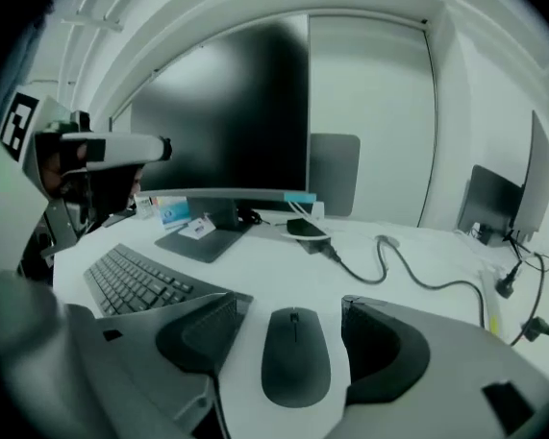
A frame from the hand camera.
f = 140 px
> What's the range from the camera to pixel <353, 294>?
~7.2 inches
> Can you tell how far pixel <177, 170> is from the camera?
~11.0 inches
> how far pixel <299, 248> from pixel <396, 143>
~18.8 inches
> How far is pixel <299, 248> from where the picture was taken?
~11.9 inches
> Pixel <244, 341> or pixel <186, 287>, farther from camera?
pixel <186, 287>
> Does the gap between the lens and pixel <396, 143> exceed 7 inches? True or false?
true
